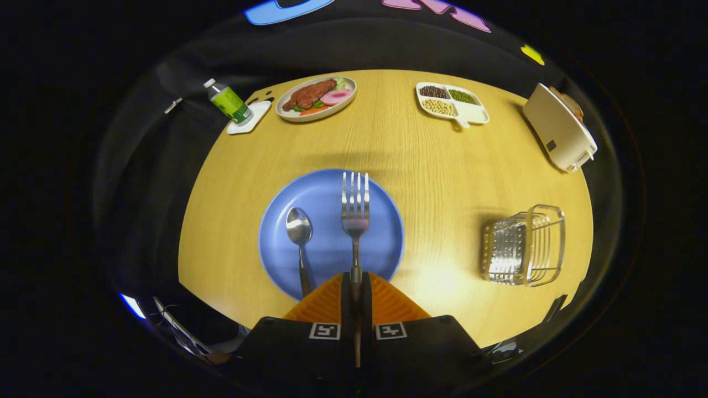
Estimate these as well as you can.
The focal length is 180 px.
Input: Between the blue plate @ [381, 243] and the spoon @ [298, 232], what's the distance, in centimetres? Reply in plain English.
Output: In the real scene, the blue plate @ [381, 243] and the spoon @ [298, 232] are separated by 11.7 cm, point to point.
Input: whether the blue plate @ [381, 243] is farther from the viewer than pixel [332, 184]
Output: no
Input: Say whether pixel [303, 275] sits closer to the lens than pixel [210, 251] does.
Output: yes
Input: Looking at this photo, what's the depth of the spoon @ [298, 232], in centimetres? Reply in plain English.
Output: Looking through the camera, the spoon @ [298, 232] is about 24.6 cm away.
